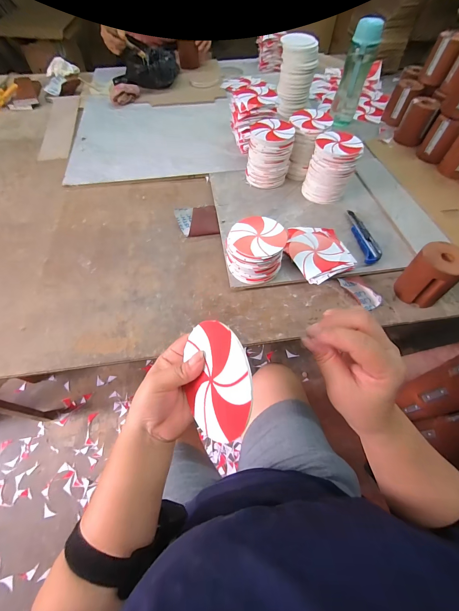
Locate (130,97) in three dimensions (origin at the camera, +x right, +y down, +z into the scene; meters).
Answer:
(-0.341, -0.721, 0.913)

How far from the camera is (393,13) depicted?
0.933 meters

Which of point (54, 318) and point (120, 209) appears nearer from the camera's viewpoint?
point (54, 318)

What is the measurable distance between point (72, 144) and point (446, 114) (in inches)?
41.74

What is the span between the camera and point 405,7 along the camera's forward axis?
0.916 metres

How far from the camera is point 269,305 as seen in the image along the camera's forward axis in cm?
51.2

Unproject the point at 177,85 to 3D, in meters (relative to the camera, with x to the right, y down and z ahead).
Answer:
(-0.197, -0.834, 0.997)

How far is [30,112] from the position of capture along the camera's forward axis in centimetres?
92.2

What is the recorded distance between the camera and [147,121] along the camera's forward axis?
2.842ft

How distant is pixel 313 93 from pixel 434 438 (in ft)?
3.725

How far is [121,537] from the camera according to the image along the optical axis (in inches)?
8.91

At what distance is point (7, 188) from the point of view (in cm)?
71.2

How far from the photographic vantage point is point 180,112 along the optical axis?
2.912 feet

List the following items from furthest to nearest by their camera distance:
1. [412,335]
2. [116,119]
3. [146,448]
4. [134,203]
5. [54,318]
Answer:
1. [412,335]
2. [116,119]
3. [134,203]
4. [54,318]
5. [146,448]

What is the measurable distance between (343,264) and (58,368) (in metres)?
0.554

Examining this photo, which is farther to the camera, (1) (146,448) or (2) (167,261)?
(2) (167,261)

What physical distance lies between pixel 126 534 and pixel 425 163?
1.037 m

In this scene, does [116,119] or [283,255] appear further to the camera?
[116,119]

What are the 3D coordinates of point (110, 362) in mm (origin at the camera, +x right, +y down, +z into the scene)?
(-203, 98, 453)

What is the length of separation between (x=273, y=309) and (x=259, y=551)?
367mm

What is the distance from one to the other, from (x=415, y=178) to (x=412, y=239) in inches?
12.53

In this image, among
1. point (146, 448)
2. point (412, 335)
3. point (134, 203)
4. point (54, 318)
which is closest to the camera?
point (146, 448)

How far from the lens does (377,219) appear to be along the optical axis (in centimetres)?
61.0
